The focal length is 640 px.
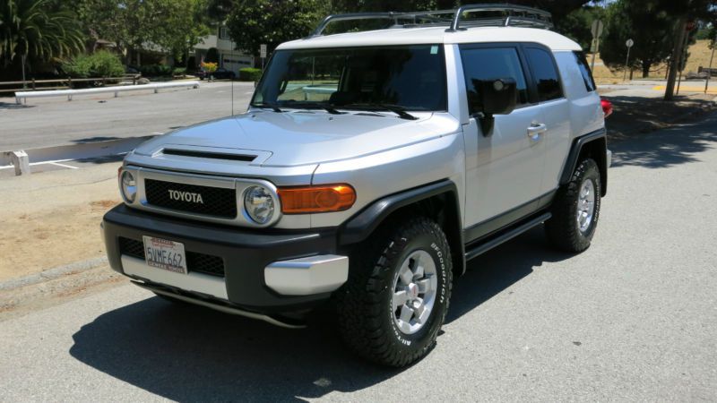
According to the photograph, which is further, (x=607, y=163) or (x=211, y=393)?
(x=607, y=163)

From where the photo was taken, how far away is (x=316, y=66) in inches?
193

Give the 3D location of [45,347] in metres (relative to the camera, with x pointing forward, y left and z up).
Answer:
(4.09, 2.01, -0.94)

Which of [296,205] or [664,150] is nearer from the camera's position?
[296,205]

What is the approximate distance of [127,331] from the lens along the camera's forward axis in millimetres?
4340

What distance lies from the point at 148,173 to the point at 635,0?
707 inches

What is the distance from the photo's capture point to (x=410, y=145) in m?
3.73

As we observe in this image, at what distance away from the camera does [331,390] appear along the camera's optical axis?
3543 millimetres

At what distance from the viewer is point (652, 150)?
41.5 feet

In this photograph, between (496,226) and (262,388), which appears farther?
(496,226)

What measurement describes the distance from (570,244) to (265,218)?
355 centimetres

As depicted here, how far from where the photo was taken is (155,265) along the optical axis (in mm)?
3570

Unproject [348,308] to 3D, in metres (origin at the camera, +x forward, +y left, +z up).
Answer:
(3.46, 0.06, -0.58)

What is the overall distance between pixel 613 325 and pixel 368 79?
2.42m

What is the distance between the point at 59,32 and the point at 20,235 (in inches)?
1416

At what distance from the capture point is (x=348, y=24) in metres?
31.9

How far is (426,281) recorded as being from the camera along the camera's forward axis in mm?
3846

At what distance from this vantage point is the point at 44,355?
398cm

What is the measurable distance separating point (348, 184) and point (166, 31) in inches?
2179

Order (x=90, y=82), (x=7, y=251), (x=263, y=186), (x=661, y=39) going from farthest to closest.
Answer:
(x=661, y=39), (x=90, y=82), (x=7, y=251), (x=263, y=186)

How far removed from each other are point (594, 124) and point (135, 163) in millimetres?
4349

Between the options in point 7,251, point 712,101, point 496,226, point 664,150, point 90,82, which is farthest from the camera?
point 90,82

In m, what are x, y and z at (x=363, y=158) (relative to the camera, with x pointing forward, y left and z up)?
(3.41, -0.03, 0.23)
